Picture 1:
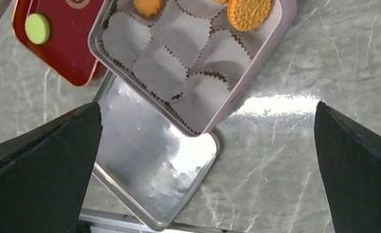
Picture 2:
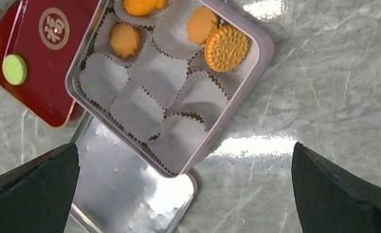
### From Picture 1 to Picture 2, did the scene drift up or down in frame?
down

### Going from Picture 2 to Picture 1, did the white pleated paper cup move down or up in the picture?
up

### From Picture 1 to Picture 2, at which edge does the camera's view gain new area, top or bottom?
top

